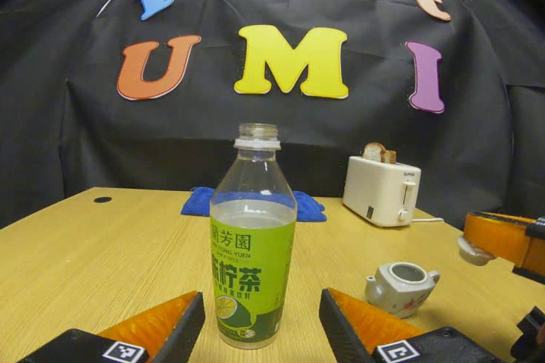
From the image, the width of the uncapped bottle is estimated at 0.051 meters.
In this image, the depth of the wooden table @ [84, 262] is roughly 0.248 meters.
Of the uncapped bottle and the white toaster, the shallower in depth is the uncapped bottle.
